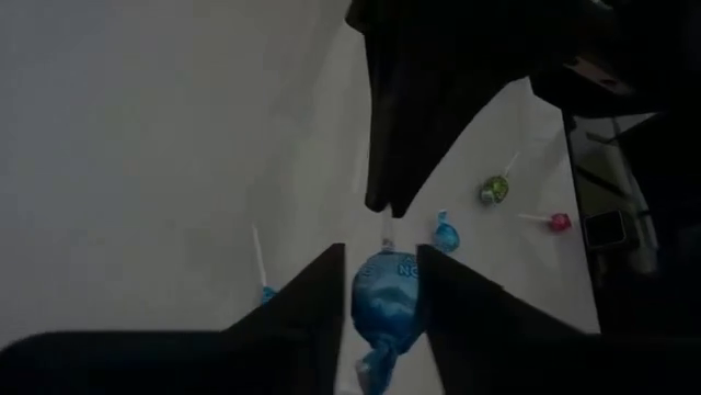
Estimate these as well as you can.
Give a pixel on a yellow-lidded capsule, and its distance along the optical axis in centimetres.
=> Not visible.
Compute the depth of the blue lollipop at pixel x=382, y=302 in camera coordinates. I need it in centimetres. Leave out the unit.
=> 9.3
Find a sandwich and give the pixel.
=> Not visible.
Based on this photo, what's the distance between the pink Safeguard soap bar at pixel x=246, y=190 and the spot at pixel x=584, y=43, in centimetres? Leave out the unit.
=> No pink Safeguard soap bar in view.
